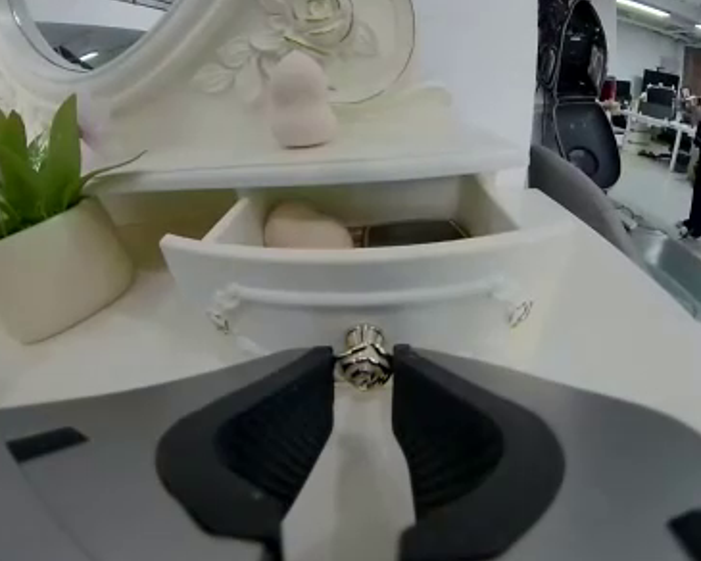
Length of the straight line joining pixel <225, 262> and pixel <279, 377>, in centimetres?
approx. 5.0 centimetres
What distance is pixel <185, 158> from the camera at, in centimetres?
approx. 16.5 centimetres
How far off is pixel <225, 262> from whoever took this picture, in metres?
approx. 0.112 metres
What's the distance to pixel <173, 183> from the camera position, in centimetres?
approx. 15.1 centimetres
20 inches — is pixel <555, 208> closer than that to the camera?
yes
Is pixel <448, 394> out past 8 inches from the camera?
no
